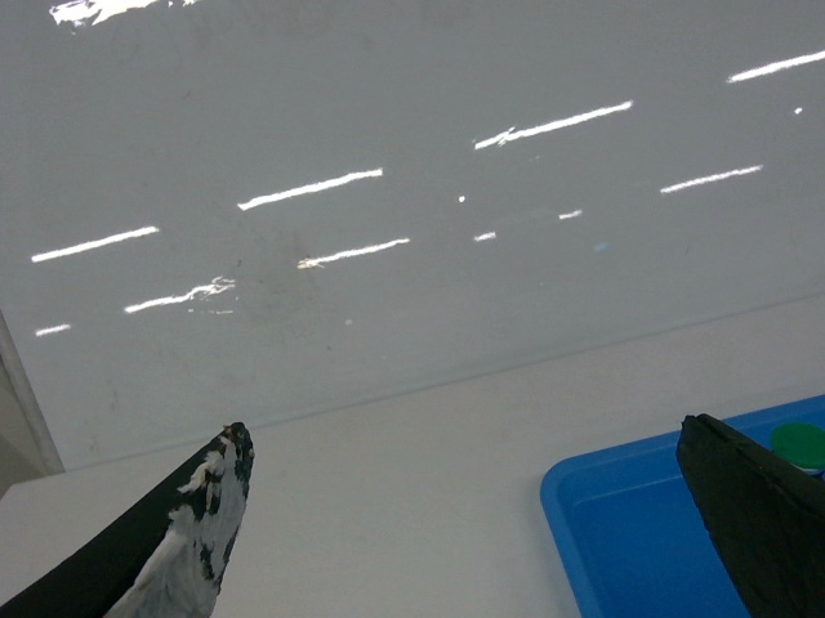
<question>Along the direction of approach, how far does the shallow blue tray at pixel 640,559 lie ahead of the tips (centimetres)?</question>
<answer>16.2 centimetres from the fingertips.</answer>
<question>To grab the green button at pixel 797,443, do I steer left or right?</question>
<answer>That's right.</answer>
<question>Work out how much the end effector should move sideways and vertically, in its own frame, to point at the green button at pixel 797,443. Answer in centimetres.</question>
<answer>In the gripper frame, pointing the fingers straight at the green button at pixel 797,443 calls for a shift of 24.9 centimetres to the right and 18.3 centimetres down.</answer>
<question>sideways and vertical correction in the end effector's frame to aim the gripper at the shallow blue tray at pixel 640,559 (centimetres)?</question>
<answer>Move the gripper 15.3 centimetres to the right and 27.8 centimetres down.</answer>
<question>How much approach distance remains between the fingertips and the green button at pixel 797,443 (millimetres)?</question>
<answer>184 millimetres ahead.</answer>
